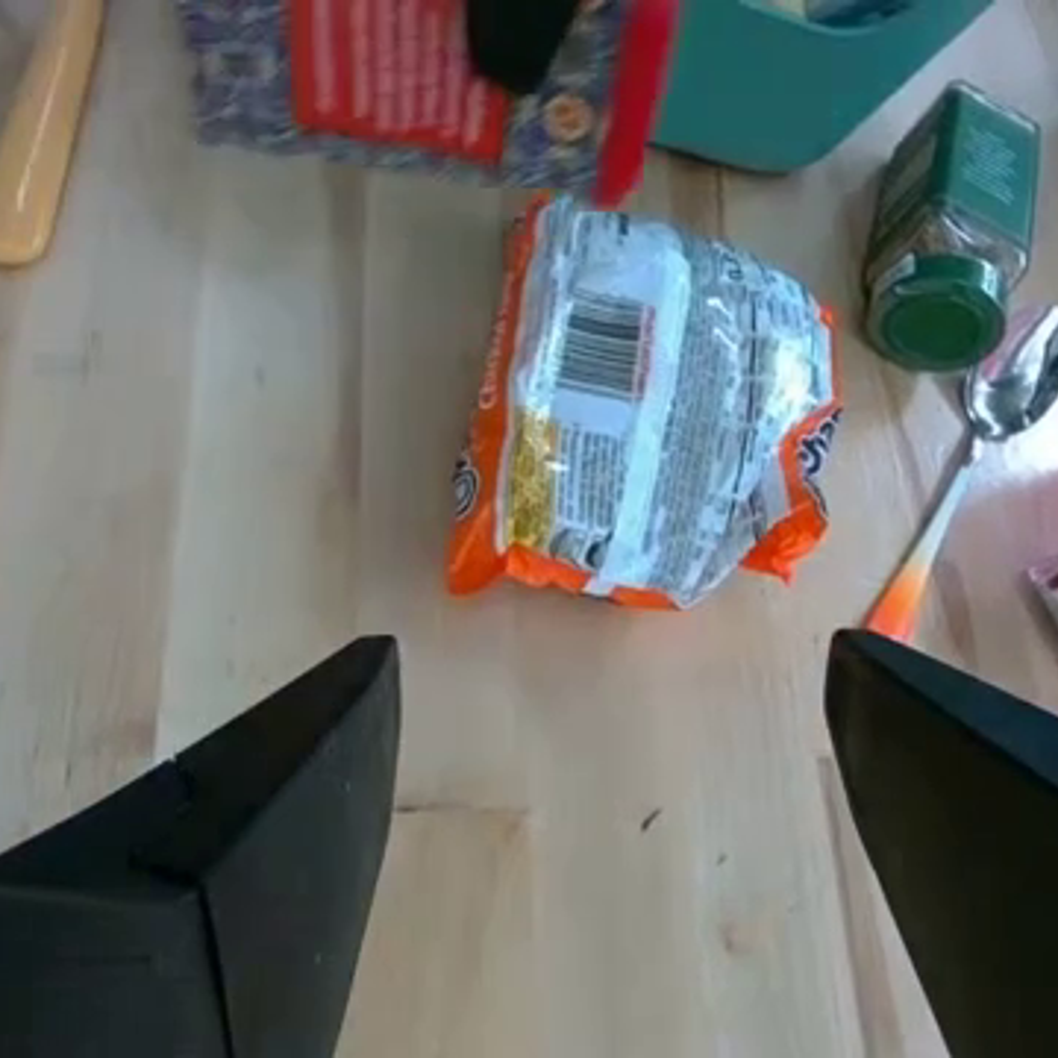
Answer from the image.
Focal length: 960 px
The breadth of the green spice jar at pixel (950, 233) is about 5 cm.
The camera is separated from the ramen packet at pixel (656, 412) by 26 cm.
